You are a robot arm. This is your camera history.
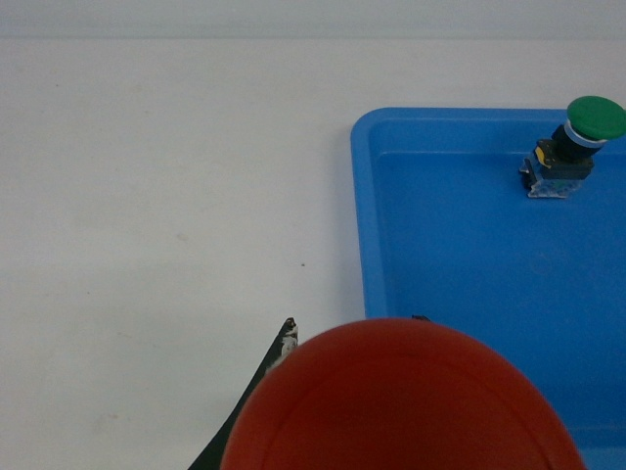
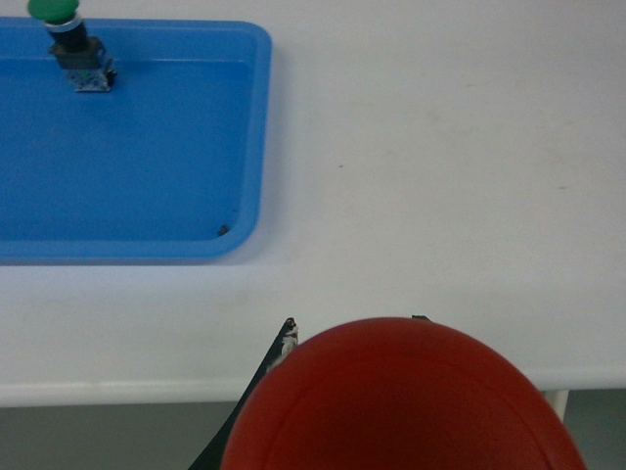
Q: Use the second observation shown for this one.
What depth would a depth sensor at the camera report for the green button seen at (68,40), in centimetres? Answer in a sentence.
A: That's 31.8 centimeters.
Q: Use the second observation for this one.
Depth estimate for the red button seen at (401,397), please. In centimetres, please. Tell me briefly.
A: Roughly 6.6 centimeters from the viewpoint.
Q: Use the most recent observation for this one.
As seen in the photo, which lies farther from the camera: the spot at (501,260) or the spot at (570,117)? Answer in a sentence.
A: The spot at (570,117), it's more distant.
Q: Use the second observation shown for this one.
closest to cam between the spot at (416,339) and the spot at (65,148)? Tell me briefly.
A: Going with the spot at (416,339).
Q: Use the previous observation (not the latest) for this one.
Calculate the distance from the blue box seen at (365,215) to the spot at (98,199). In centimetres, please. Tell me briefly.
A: roughly 20.6 centimeters
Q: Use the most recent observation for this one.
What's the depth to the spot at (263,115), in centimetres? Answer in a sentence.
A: I'd estimate 31.9 centimeters.
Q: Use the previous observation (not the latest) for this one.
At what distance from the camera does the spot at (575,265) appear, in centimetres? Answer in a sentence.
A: It's 28.7 centimeters away.
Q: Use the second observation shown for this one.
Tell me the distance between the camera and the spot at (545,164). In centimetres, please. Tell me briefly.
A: About 34.6 centimeters from the camera.
